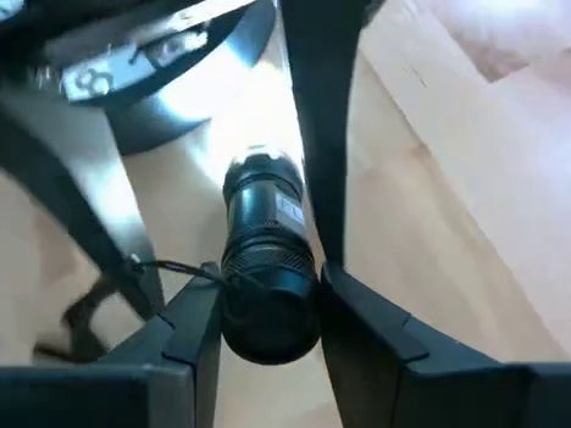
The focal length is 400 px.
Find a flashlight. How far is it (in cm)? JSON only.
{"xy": [270, 316], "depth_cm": 9.0}
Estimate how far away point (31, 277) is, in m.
0.206
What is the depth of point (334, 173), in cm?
10.0
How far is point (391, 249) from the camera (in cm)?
18.6
